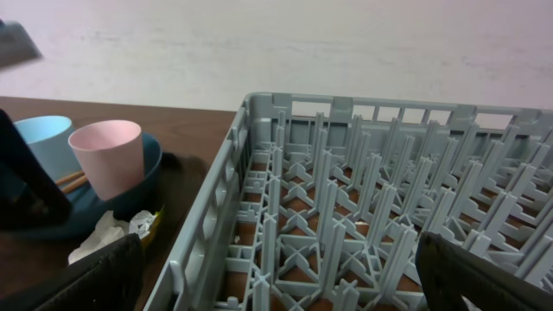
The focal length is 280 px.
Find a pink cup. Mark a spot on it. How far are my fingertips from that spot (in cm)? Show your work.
Where the fingertips would meet: at (273, 257), depth: about 9.5 cm
Pink cup: at (112, 174), depth: about 31.0 cm
Forward = object depth - fingertip depth = 31.0 - 9.5 = 21.5 cm
Right of the fingertips: about -17.9 cm
Down from the fingertips: about -1.3 cm
Total distance = sqrt(forward^2 + right^2 + down^2) = sqrt(21.5^2 + (-17.9)^2 + (-1.3)^2) = 28.0 cm
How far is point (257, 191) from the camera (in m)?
0.366
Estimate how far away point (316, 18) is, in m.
0.500
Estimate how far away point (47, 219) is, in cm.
16.8
